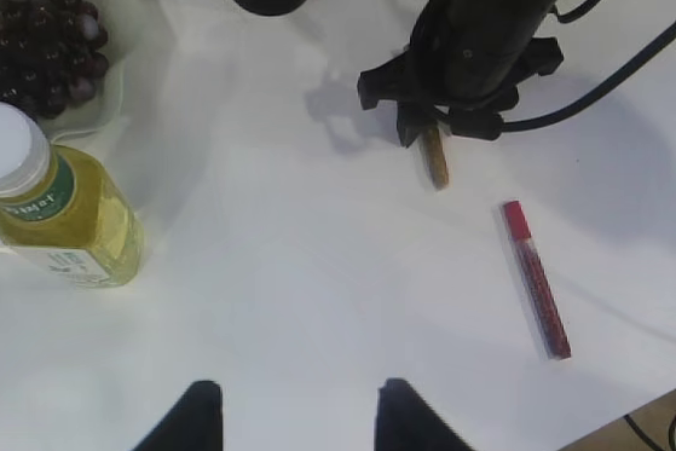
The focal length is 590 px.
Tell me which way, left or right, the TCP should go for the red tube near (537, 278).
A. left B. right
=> B
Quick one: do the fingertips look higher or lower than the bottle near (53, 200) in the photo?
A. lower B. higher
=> A
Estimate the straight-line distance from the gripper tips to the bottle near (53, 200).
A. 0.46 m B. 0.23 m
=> B
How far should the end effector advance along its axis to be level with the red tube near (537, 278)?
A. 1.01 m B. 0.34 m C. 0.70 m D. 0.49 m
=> B
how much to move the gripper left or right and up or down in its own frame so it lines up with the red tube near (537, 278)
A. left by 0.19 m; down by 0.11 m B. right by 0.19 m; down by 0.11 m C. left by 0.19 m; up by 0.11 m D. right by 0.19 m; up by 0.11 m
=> B
